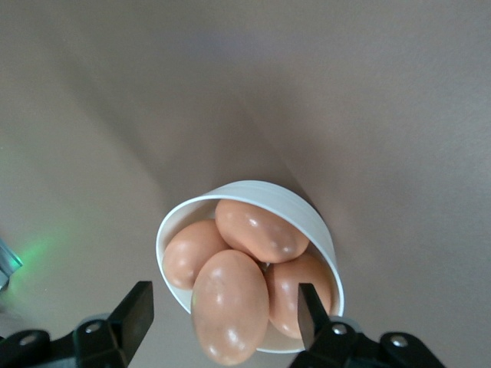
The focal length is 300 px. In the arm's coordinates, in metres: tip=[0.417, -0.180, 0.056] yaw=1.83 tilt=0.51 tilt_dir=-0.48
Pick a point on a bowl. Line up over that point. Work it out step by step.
Bowl: pixel (253, 192)
Spot straight below the gripper: (227, 293)
Offset right in the picture ~ 0.004 m
Offset up in the picture ~ 0.047 m
Picture right, in the arm's axes = (cos(yaw), sin(yaw)) = (cos(1.83), sin(1.83)) = (-0.256, 0.967)
Picture up, in the arm's axes = (-sin(yaw), cos(yaw)) = (-0.967, -0.256)
Move = offset right * picture right + offset up * picture up = 0.004 * (-0.256, 0.967) + 0.047 * (-0.967, -0.256) = (-0.046, -0.008) m
Target = tip + move = (0.417, -0.180) + (-0.046, -0.008) = (0.371, -0.188) m
Distance to move = sqrt((-0.046)**2 + (-0.008)**2) = 0.047 m
Lined up before moving (within 0.02 m)? 0.047 >= 0.02, so no
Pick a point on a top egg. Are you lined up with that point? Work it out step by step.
Top egg: pixel (231, 303)
Spot straight below the gripper: (227, 293)
Offset right in the picture ~ 0.006 m
Offset up in the picture ~ 0.005 m (measured in the arm's xy plane; from this camera angle, the point appears below the landing spot)
Picture right, in the arm's axes = (cos(yaw), sin(yaw)) = (cos(1.83), sin(1.83)) = (-0.256, 0.967)
Picture up, in the arm's axes = (-sin(yaw), cos(yaw)) = (-0.967, -0.256)
Move = offset right * picture right + offset up * picture up = 0.006 * (-0.256, 0.967) + 0.005 * (-0.967, -0.256) = (-0.006, 0.005) m
Target = tip + move = (0.417, -0.180) + (-0.006, 0.005) = (0.411, -0.175) m
Distance to move = sqrt((-0.006)**2 + 0.005**2) = 0.008 m
Lined up (within 0.02 m)? 0.008 < 0.02, so yes
